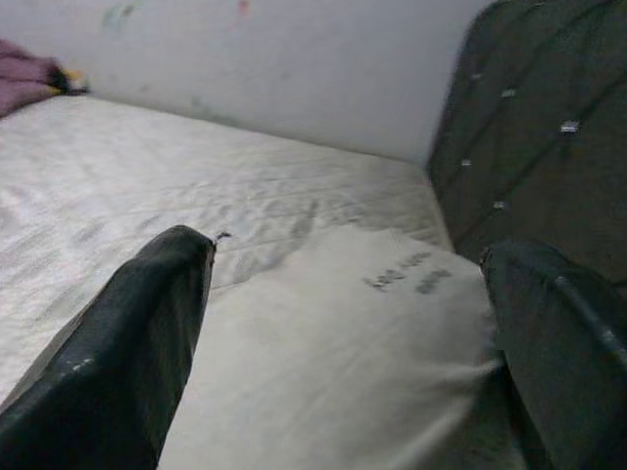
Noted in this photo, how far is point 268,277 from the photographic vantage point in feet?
1.77

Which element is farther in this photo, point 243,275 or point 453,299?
point 243,275

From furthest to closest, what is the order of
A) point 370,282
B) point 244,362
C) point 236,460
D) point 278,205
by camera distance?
point 278,205 > point 370,282 > point 244,362 > point 236,460

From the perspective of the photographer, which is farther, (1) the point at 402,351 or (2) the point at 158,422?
(1) the point at 402,351

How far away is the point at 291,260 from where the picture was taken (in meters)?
0.60

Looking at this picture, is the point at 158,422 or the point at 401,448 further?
the point at 401,448

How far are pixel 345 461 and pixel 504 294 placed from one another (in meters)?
0.28

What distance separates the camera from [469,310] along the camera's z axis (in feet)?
1.67

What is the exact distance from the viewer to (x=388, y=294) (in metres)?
0.48

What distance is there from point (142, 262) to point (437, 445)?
1.180 ft

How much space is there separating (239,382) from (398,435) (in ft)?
0.47

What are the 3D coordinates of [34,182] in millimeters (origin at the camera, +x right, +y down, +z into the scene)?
(-607, -115, 914)

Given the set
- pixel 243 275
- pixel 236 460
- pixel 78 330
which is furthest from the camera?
pixel 243 275

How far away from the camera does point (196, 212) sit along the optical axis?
2.986 feet

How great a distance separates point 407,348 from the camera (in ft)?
1.38

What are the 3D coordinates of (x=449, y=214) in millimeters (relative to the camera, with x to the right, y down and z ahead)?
(361, -53, 1106)

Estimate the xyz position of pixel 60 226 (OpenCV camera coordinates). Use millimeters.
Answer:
(-472, -16, 783)

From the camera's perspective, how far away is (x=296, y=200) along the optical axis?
1.04 metres

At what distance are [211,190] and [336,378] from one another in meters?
0.73

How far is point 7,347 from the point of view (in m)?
0.54

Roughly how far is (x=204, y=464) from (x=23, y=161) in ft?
3.16

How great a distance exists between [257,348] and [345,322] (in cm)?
9.4

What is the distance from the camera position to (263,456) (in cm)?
32.0
